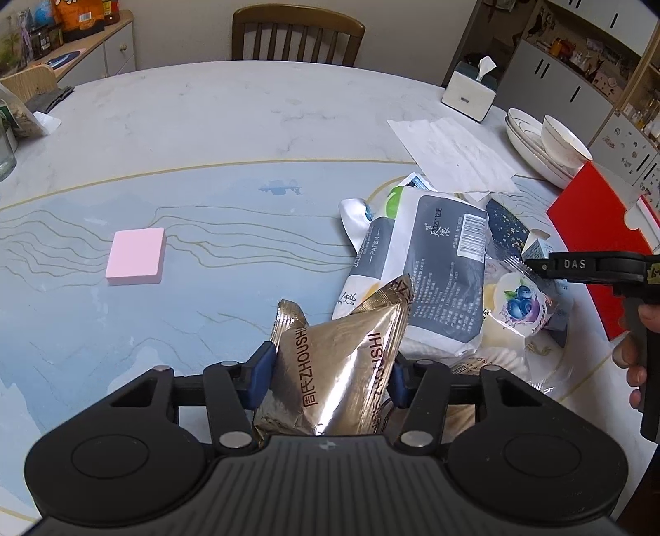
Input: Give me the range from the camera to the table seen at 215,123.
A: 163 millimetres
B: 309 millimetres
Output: B
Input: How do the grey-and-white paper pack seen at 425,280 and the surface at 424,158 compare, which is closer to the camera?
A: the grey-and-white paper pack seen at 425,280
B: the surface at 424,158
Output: A
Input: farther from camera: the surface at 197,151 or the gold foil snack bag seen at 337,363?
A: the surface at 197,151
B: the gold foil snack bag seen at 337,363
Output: A
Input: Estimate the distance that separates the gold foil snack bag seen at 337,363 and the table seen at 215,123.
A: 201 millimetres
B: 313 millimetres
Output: B
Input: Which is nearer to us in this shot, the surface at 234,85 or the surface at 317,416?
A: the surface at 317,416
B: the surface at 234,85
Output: A
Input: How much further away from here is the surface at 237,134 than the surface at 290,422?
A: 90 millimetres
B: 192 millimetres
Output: B
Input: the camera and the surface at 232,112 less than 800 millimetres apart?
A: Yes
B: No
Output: A
